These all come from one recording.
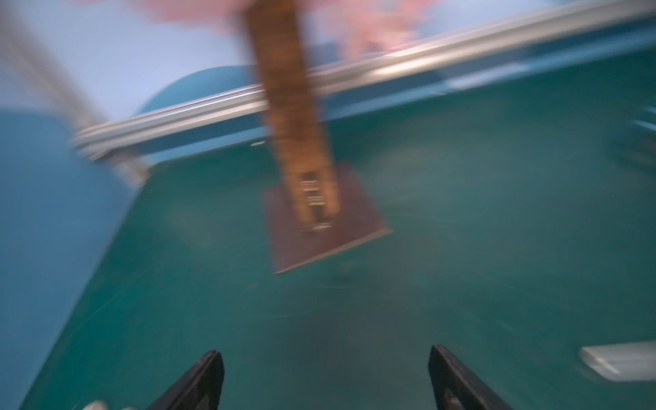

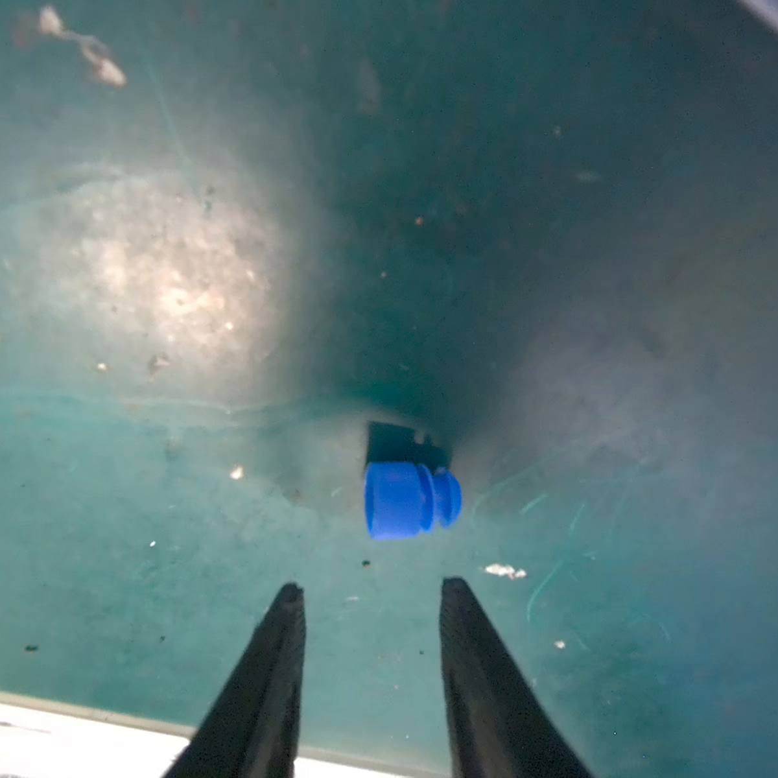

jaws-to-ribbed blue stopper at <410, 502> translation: 0.010 meters to the right, 0.022 meters up and 0.009 meters forward
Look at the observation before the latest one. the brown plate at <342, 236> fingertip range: 0.177 meters
